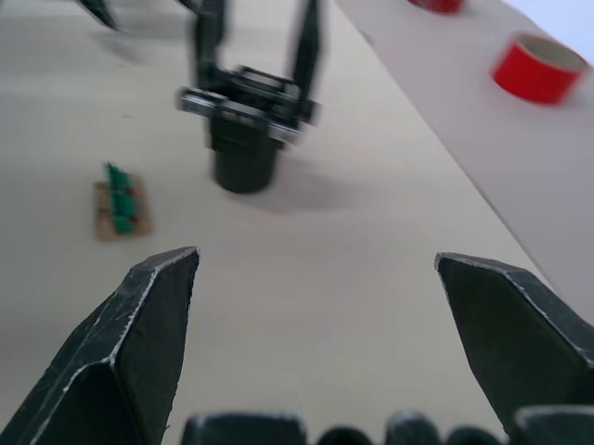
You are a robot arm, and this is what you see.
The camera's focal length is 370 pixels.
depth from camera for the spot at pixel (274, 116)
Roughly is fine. 211 millimetres
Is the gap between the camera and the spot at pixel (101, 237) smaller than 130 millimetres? no
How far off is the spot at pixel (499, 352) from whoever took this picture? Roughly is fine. 74 millimetres
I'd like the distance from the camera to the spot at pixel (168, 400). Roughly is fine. 72 millimetres
